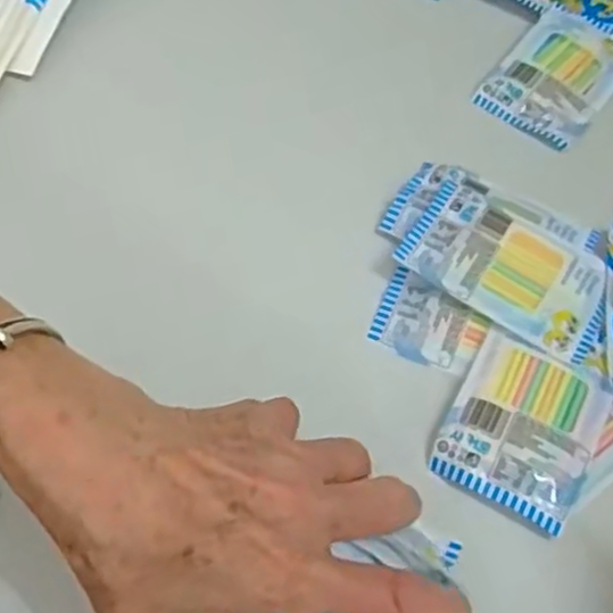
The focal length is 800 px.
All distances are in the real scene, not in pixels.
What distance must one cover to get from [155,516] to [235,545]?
29mm

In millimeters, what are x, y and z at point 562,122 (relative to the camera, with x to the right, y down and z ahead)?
(153, -111, 479)

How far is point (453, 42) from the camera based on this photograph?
2.147ft

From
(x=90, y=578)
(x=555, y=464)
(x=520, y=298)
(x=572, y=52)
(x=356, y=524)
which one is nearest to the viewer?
(x=90, y=578)

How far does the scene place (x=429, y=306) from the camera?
0.404 m

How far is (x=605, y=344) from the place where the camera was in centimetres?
39.6

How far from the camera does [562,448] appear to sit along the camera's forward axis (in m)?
0.365

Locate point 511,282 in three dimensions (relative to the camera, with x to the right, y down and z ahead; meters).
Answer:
(0.103, -0.012, 0.403)

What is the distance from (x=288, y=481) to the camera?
27.3 cm

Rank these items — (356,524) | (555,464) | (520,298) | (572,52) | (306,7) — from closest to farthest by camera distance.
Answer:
(356,524) → (555,464) → (520,298) → (572,52) → (306,7)

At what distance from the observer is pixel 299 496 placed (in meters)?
0.272

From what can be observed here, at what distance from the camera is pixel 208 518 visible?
253mm

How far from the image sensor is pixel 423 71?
0.670 metres

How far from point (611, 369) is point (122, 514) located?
252mm

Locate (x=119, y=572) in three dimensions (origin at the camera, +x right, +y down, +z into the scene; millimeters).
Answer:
(-55, 79, 241)

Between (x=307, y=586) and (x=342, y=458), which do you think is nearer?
(x=307, y=586)

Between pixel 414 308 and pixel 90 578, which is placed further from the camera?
pixel 414 308

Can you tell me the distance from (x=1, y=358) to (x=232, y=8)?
470mm

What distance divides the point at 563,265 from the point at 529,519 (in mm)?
131

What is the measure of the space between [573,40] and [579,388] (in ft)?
0.795

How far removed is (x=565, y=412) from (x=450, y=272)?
0.087 m

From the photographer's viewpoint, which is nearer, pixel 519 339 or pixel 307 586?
pixel 307 586

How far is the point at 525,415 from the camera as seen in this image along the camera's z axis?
1.221 ft
